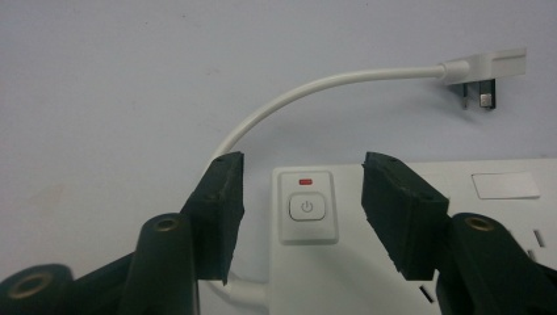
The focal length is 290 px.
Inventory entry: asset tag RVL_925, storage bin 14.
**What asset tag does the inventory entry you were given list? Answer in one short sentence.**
The asset tag listed is RVL_925.

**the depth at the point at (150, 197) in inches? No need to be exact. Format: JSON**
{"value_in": 7}

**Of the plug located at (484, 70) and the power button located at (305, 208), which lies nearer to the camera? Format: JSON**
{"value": "power button"}

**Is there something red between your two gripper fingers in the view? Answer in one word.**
Yes

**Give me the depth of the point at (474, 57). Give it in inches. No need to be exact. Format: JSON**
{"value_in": 7}

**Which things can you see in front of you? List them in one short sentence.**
I can see a white power strip with a power button, its cable and plug, and my dark gripper fingers.

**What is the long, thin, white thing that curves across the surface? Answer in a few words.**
A power cable

